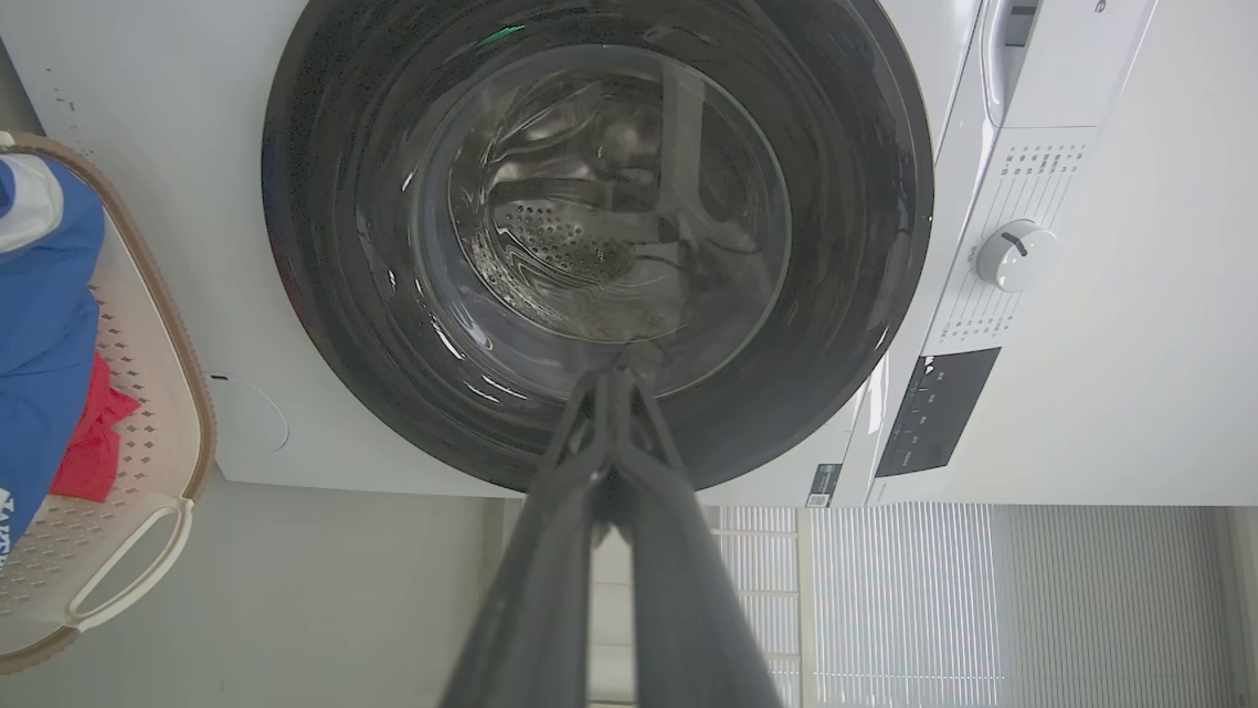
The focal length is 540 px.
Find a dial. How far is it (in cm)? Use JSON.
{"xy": [1016, 259], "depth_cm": 42.7}
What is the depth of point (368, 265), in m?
0.426
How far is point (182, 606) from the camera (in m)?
0.606
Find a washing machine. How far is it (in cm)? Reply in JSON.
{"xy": [492, 181], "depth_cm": 45.9}
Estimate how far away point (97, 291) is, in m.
0.398
